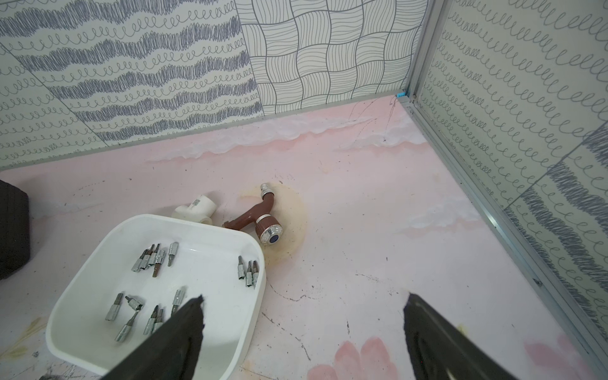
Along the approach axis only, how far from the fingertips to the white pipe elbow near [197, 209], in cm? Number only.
23.7

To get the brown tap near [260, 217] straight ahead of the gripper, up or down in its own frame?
down

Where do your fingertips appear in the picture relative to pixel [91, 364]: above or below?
above

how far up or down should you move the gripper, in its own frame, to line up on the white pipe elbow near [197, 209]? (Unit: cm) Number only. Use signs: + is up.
-10.4

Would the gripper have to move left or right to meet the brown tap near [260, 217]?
left

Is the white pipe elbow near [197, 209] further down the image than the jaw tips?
no

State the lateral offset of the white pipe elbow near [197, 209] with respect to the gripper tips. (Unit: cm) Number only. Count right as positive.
-17.5

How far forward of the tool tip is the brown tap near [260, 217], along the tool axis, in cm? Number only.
22.4

